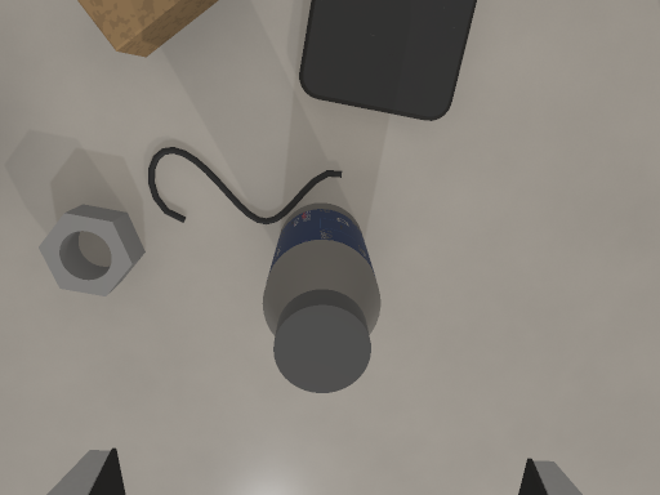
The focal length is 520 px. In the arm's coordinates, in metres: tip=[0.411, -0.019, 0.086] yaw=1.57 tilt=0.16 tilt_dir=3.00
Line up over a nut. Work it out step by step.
Nut: pixel (74, 261)
Going straight down, the gripper lands at: (320, 357)
Offset right in the image ≈ -0.123 m
Offset up in the image ≈ -0.006 m (measured in the arm's xy plane; from this camera angle, the point appears above the landing spot)
Image right, in the arm's axes = (cos(yaw), sin(yaw)) = (cos(1.57), sin(1.57)) = (0.001, 1.000)
Image up, in the arm's axes = (-sin(yaw), cos(yaw)) = (-1.000, 0.001)
Move = offset right × image right + offset up × image up = -0.123 × (0.001, 1.000) + (-0.006) × (-1.000, 0.001) = (0.006, -0.123) m
New position = tip + move = (0.411, -0.019) + (0.006, -0.123) = (0.417, -0.142) m
Length of the move = √(0.006² + (-0.123)²) = 0.123 m
Lined up before moving (within 0.02 m)? 0.123 ≥ 0.02, so no
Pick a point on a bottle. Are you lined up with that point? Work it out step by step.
Bottle: pixel (321, 299)
Going straight down, the gripper lands at: (320, 357)
Offset right in the image ≈ 0.000 m
Offset up in the image ≈ 0.018 m
Image right, in the arm's axes = (cos(yaw), sin(yaw)) = (cos(1.57), sin(1.57)) = (0.001, 1.000)
Image up, in the arm's axes = (-sin(yaw), cos(yaw)) = (-1.000, 0.001)
Move = offset right × image right + offset up × image up = 0.000 × (0.001, 1.000) + 0.018 × (-1.000, 0.001) = (-0.018, 0.000) m
New position = tip + move = (0.411, -0.019) + (-0.018, 0.000) = (0.393, -0.019) m
Length of the move = √((-0.018)² + 0.000²) = 0.018 m
Lined up (within 0.02 m)? 0.018 < 0.02, so yes
